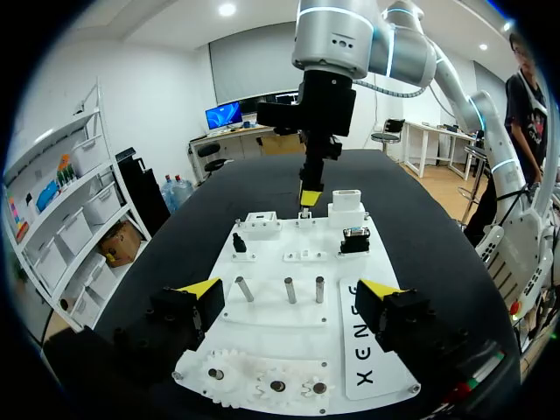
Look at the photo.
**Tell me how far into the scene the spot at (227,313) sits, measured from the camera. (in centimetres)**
18cm.

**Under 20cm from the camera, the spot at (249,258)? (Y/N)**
N.

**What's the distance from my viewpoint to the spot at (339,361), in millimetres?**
126mm.

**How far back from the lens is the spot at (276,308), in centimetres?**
18cm.

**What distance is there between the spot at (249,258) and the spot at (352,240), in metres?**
0.15m.

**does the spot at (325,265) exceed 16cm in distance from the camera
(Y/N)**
Y.

